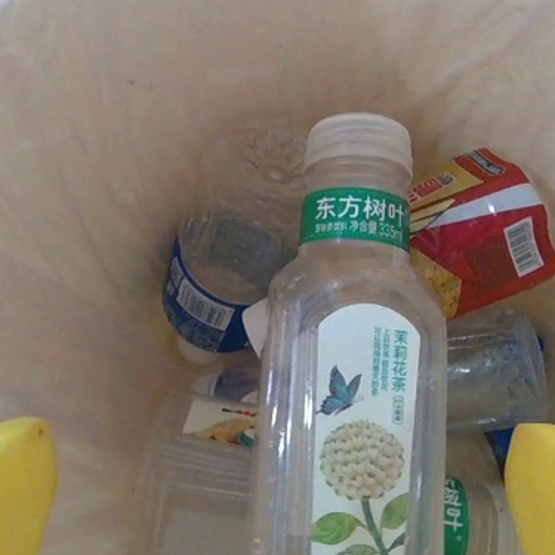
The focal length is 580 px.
If the arm is centered on the labelled bottle at x=237, y=237 and needs to be centered on the frosted plastic bottle at x=352, y=418, does it move left or right in the camera view? right
First claim: the labelled bottle at x=237, y=237 is nearer the camera than the frosted plastic bottle at x=352, y=418. Second claim: the frosted plastic bottle at x=352, y=418 is nearer the camera than the labelled bottle at x=237, y=237. Which is true, the first claim or the second claim? the second claim
Sliding a ruler held flat across the picture from its bottom edge upward, which of the labelled bottle at x=237, y=237 or the frosted plastic bottle at x=352, y=418 does the ruler reach first? the frosted plastic bottle
Looking through the camera, which side of the frosted plastic bottle at x=352, y=418 does the labelled bottle at x=237, y=237 not sit on, left or right? right
